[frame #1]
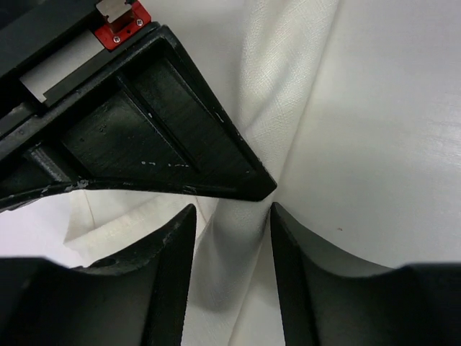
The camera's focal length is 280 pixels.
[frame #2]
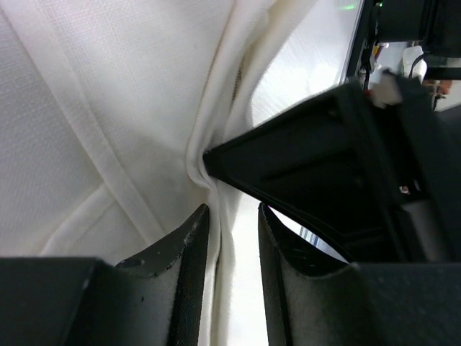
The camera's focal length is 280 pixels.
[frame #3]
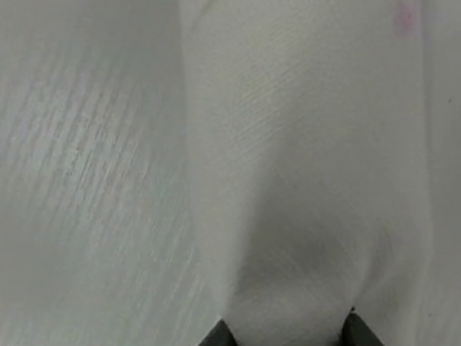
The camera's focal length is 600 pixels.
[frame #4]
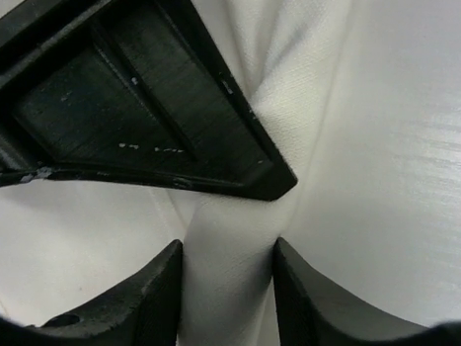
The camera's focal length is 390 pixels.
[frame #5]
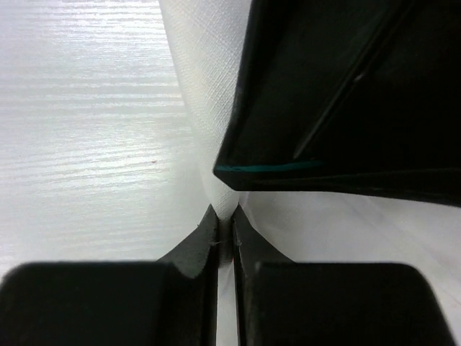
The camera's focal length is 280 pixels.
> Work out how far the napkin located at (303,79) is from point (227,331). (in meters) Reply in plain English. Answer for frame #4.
A string stretched from the napkin located at (303,79) to point (227,331) would measure 0.095 m.
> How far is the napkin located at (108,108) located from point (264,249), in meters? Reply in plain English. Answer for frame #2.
Going straight from the napkin located at (108,108) to point (264,249) covers 0.081 m.
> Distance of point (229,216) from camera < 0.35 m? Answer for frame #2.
Yes
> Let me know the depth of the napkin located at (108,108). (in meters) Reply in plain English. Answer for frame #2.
The z-distance from the camera to the napkin located at (108,108) is 0.106 m.
